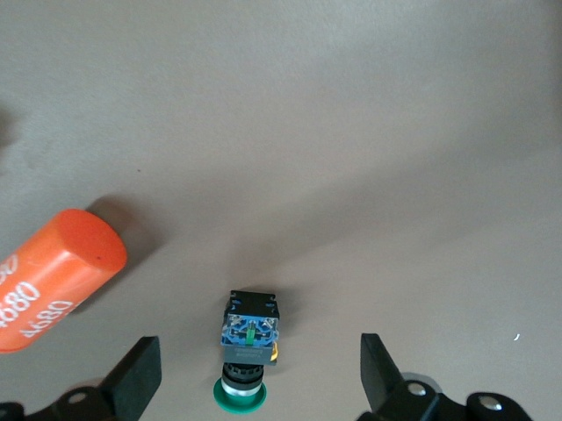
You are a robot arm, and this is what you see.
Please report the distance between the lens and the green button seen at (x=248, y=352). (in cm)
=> 22.1 cm.
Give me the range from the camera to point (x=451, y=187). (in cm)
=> 23.0 cm.
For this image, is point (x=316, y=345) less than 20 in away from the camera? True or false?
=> True.
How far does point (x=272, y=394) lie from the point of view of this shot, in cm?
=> 27.2 cm.
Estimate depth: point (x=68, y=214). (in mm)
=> 190 mm.
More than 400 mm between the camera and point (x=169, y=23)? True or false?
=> False.
